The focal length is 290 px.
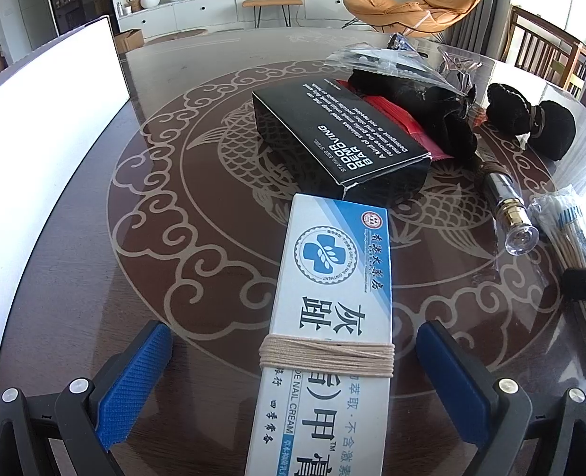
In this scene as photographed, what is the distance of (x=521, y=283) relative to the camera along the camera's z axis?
127 mm

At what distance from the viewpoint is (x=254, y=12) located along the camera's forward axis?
204.1 centimetres

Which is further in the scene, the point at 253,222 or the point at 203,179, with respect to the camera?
the point at 203,179

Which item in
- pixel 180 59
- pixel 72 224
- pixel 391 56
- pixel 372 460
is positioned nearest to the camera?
pixel 372 460

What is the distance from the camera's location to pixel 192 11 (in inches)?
78.37

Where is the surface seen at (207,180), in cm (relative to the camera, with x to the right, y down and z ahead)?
(-5.1, -3.5, 16.9)

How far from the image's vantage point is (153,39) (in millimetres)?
2125

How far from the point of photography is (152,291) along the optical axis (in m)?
0.126

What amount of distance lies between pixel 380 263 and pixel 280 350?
48 mm

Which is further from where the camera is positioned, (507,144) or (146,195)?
(507,144)

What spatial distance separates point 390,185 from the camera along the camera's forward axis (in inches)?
5.26

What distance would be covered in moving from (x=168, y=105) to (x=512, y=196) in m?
0.282

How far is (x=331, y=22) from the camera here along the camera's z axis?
2.132 metres

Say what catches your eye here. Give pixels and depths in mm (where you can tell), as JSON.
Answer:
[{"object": "white board", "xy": [16, 149]}, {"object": "black box", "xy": [338, 140], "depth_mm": 136}, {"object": "swab bag", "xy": [574, 253]}, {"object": "round patterned table", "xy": [186, 206], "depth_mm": 157}]

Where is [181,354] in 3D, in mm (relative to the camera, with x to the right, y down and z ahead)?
(-46, 48, 109)

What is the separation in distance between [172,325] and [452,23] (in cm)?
227.3

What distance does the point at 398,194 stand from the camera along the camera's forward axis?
0.146m

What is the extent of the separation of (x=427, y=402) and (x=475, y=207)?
12.3cm
